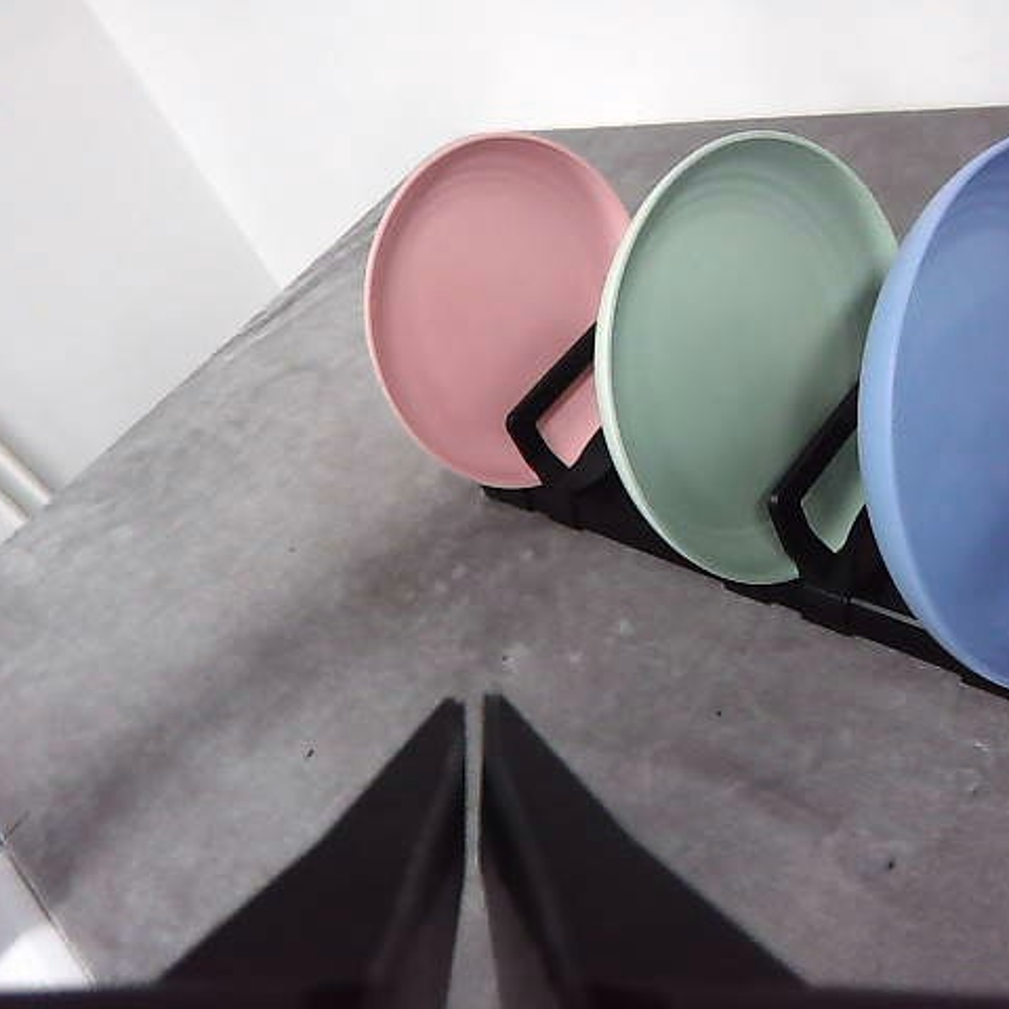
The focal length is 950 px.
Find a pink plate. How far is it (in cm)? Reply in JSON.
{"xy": [501, 232], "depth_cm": 55.2}
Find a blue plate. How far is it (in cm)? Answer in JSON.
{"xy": [991, 394], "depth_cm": 37.2}
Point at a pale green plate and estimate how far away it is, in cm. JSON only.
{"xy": [753, 261], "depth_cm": 43.0}
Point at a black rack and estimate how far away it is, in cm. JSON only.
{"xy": [841, 589], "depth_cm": 42.5}
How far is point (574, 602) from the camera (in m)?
0.521
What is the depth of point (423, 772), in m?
0.099
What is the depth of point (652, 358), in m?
0.400
